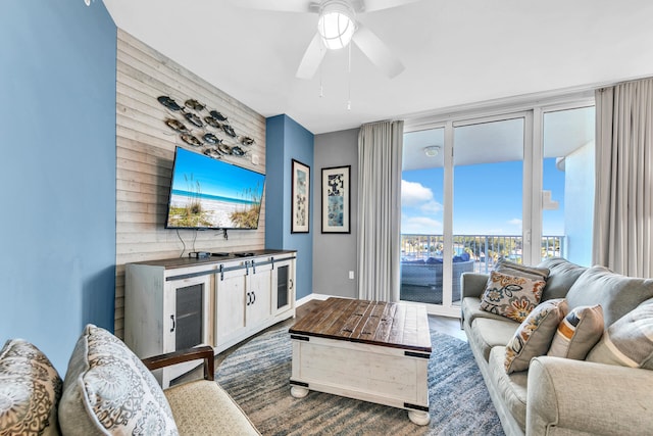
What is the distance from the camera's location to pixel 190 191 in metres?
2.37

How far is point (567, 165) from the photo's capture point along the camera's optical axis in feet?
10.2

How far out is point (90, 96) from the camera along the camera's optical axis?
1783 millimetres

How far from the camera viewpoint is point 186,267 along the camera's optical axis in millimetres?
1998

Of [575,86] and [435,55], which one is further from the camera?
[575,86]

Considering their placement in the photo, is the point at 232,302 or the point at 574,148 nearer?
the point at 232,302

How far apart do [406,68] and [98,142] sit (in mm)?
2535

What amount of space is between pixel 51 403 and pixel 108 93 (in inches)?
82.6

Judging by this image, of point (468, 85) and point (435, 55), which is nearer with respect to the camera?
point (435, 55)

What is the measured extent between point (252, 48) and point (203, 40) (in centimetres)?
37

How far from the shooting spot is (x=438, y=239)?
3662mm

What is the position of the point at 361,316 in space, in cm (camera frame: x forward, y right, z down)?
(208, 27, 75)

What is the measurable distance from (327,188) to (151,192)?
8.07 ft

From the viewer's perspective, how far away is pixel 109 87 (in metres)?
1.94

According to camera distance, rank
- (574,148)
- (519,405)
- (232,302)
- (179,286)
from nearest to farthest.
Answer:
(519,405) → (179,286) → (232,302) → (574,148)

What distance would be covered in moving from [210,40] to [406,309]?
265 centimetres

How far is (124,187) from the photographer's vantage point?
6.81ft

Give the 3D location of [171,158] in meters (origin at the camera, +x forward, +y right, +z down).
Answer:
(2.44, -1.38, -0.53)

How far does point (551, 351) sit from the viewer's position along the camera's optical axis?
117cm

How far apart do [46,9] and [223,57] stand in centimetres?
114

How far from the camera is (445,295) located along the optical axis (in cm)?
354

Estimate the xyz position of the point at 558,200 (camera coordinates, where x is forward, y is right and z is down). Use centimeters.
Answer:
(312, 265, -20)

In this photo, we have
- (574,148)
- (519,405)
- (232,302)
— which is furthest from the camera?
(574,148)
